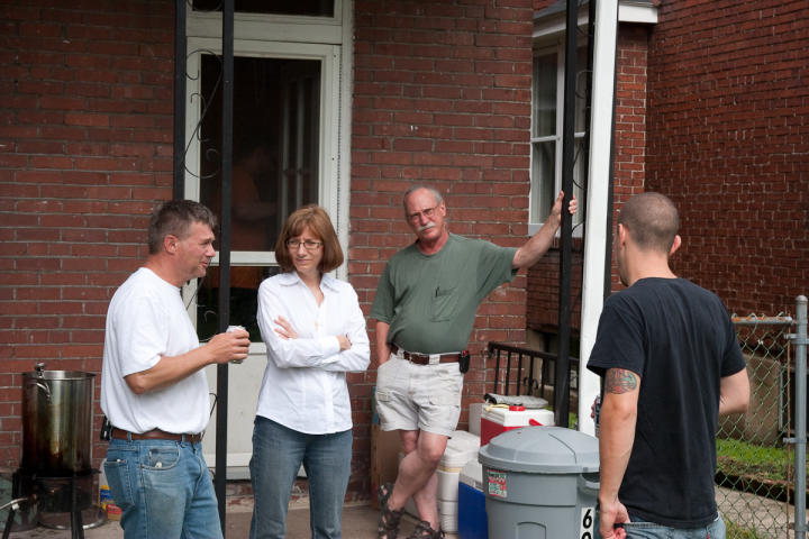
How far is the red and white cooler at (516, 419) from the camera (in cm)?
1007.4
